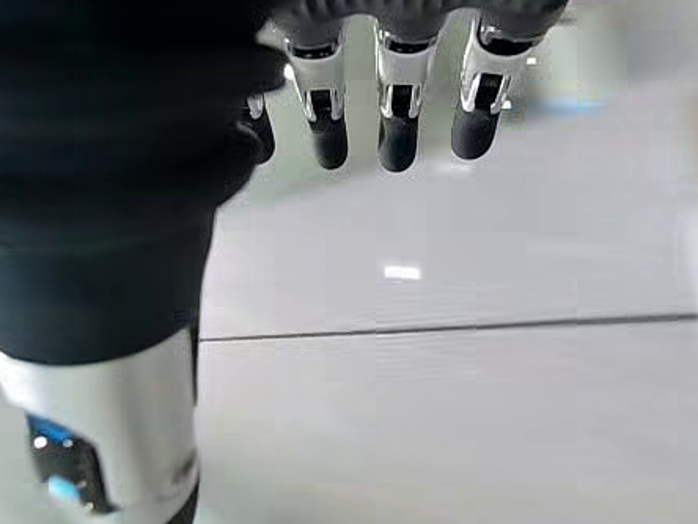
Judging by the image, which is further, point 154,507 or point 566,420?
point 566,420

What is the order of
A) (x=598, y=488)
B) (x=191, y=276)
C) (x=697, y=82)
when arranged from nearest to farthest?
(x=191, y=276) < (x=697, y=82) < (x=598, y=488)

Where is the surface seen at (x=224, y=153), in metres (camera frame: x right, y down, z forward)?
(-0.016, -0.014, 0.064)

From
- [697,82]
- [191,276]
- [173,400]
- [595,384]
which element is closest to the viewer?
[191,276]

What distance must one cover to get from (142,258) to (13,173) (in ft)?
0.076

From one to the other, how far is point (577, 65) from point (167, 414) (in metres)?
0.382

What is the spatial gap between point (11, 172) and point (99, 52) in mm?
14

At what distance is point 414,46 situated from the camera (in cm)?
15.1

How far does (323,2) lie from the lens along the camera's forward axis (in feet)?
0.265

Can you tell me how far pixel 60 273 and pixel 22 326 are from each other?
0.011 m

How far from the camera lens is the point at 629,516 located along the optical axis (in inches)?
25.08

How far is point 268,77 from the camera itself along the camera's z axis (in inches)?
2.40

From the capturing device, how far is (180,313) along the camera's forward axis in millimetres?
83

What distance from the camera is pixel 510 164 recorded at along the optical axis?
1.465 feet

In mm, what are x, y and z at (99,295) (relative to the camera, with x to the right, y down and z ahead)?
(-35, 5, 70)

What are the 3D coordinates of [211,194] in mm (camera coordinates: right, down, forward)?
(-18, -9, 65)

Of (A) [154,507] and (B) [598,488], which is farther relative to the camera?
(B) [598,488]

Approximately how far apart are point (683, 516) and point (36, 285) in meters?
0.755

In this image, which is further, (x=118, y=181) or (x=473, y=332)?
(x=473, y=332)

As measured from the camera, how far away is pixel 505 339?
56.7 cm

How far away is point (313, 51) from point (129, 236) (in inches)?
3.72

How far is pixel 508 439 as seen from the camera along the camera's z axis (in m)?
0.665

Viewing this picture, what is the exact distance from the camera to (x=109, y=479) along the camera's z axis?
0.350 ft
